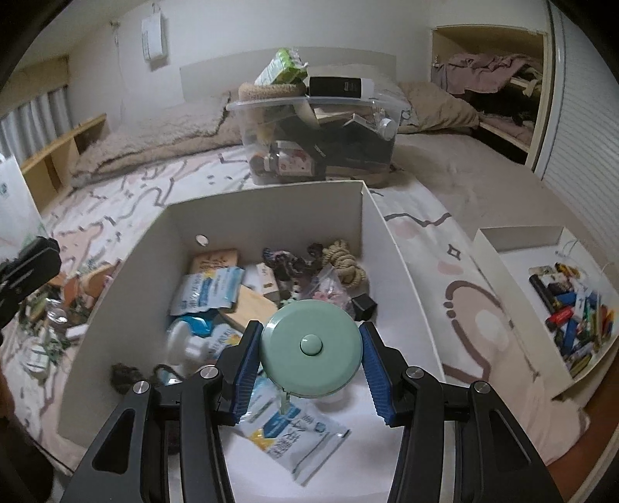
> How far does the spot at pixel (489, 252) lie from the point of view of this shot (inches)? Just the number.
10.8
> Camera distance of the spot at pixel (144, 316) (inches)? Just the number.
8.5
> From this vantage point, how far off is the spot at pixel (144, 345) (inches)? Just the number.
8.2
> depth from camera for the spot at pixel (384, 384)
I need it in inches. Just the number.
2.9
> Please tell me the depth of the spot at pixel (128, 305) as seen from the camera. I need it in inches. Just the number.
7.6
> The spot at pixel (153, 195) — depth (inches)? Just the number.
21.5
